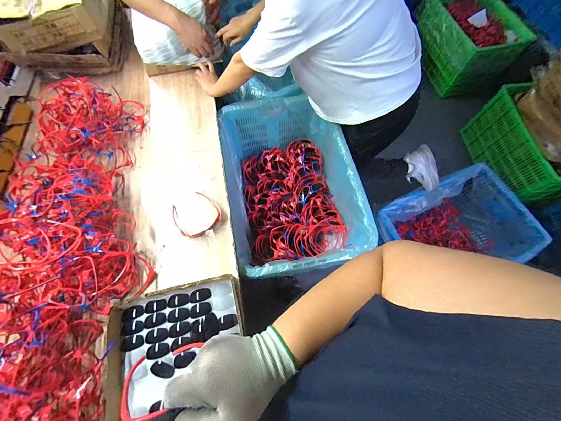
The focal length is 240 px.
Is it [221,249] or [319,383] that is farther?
[221,249]

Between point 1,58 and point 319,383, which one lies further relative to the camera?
point 1,58

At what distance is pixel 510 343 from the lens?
0.168 meters

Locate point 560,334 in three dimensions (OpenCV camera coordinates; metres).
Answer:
(0.173, 0.076, 0.150)

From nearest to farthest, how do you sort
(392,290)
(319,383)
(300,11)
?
1. (319,383)
2. (392,290)
3. (300,11)

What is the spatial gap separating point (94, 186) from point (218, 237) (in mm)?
361

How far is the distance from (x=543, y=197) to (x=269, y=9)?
1807 millimetres

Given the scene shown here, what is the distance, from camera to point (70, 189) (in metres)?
0.618

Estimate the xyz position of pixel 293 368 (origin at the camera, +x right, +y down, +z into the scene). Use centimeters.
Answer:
(1.5, 18.0, 27.6)

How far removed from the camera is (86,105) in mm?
748

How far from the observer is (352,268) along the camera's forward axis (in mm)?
339

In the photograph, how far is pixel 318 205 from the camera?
0.994 metres

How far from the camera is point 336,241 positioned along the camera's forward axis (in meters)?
0.990

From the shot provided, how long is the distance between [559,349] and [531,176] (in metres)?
1.773

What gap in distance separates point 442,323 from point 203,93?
1.001 m

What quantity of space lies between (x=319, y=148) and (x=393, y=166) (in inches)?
13.67

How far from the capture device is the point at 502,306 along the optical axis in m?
0.179

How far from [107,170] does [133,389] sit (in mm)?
636

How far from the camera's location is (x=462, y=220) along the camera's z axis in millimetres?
1478

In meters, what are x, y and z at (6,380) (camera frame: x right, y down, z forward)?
(-0.492, 0.305, 0.438)

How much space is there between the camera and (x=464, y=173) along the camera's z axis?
1191 mm

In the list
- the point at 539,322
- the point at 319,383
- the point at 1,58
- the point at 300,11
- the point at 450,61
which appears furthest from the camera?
the point at 450,61

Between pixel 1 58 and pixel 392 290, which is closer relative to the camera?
pixel 392 290
